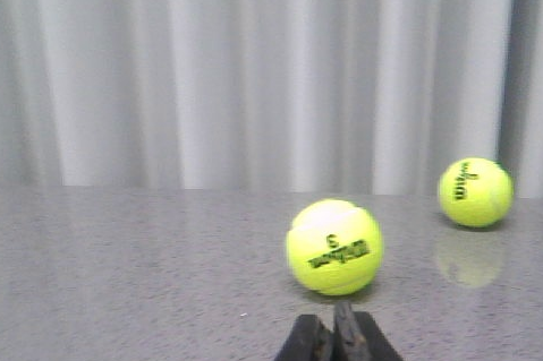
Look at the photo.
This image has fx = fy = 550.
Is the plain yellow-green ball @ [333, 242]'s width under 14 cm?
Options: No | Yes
Yes
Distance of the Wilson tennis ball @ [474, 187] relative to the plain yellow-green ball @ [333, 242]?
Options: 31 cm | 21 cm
21 cm
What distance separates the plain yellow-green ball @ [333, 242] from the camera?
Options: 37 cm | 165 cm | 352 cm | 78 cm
37 cm
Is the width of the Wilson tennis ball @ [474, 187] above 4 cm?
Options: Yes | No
Yes
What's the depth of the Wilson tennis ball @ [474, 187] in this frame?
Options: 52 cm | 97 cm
52 cm
